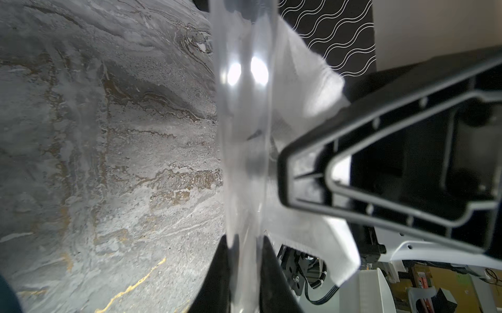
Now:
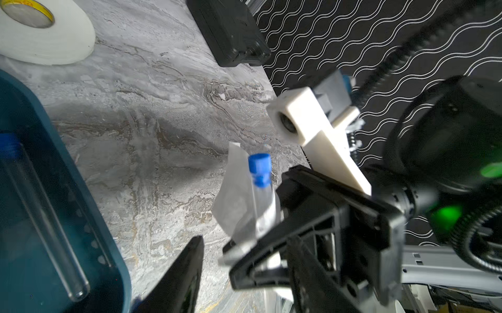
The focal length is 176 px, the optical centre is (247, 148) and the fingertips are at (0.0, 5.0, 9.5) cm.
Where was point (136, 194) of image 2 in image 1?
[66, 167]
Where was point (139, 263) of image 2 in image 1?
[74, 266]
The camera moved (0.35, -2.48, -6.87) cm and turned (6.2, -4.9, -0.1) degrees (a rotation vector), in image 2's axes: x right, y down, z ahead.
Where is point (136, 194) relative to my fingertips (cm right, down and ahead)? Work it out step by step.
Same point in image 1: (66, 167)
Lens distortion: small
With the camera's turn undone = (66, 167) rotated by (-6.2, 4.9, 0.1) degrees = (92, 184)
Disparity in x = 92 - 136 = -44 px
Pixels from centre = 92 - 247 = -155 px
Depth = (focal length * move right - pixels from centre * move ahead) / disparity = (176 * 0.35 - (-155) * (-6.87)) / (-44) = (61.6 - 1064.85) / (-44) = -1003.25 / (-44) = 22.8 cm
Right of the camera: about -14.4 cm
Down from the camera: about 5.7 cm
Offset = (right, down, depth) - fingertips = (-14.4, 5.7, 22.8) - (0.0, 5.0, 9.5) = (-14.4, 0.7, 13.3) cm
Between the fingers? no
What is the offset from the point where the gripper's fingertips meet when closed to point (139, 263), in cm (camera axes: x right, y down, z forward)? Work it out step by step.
Same point in image 1: (74, 266)
Lens distortion: small
With the camera's turn undone = (74, 266) rotated by (-6.2, 4.9, 0.1) degrees = (89, 285)
Disparity in x = 89 - 139 = -50 px
Pixels from centre = 89 - 247 = -158 px
Depth = (focal length * move right - pixels from centre * move ahead) / disparity = (176 * 0.35 - (-158) * (-6.87)) / (-50) = (61.6 - 1085.46) / (-50) = -1023.86 / (-50) = 20.5 cm
Right of the camera: about -12.5 cm
Down from the camera: about 12.6 cm
Offset = (right, down, depth) - fingertips = (-12.5, 12.6, 20.5) - (0.0, 5.0, 9.5) = (-12.5, 7.6, 11.0) cm
Between the fingers? no
